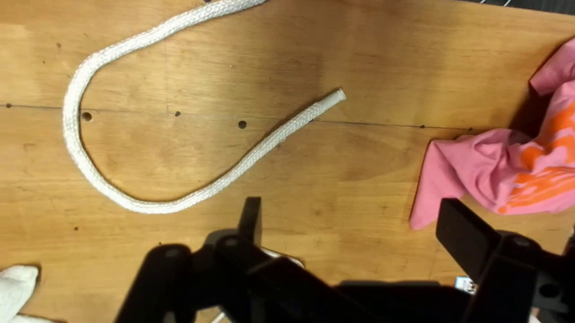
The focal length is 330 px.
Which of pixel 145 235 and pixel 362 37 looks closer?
pixel 362 37

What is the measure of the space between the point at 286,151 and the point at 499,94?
10.99 inches

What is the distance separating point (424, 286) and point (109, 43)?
0.35 metres

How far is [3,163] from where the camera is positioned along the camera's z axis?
342 millimetres

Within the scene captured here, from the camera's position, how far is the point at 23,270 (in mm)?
374

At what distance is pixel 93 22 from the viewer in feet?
1.03

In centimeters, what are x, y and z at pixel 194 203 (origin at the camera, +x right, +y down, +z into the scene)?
(-11.2, 4.8, 39.2)

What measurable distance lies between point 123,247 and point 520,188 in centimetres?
48.4

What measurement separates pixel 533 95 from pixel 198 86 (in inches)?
16.44

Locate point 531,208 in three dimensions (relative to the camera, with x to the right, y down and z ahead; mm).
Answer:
(310, 57, 421)

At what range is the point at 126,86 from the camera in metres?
0.34

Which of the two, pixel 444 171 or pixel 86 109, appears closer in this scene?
pixel 86 109

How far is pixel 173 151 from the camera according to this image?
36.9cm

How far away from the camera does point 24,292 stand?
14.61 inches

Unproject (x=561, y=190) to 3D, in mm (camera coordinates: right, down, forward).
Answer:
(343, 35, 416)

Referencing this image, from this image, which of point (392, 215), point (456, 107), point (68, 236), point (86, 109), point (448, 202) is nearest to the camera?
point (448, 202)

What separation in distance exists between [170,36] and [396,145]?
28.8 centimetres

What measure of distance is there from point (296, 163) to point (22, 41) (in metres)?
0.30

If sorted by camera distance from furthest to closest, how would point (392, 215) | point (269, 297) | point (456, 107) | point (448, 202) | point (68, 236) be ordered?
point (392, 215) → point (456, 107) → point (68, 236) → point (448, 202) → point (269, 297)

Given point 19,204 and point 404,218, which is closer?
point 19,204

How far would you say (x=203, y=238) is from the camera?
16.18 inches

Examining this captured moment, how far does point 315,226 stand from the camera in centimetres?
43.3

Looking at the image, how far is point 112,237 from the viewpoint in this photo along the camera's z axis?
390 mm
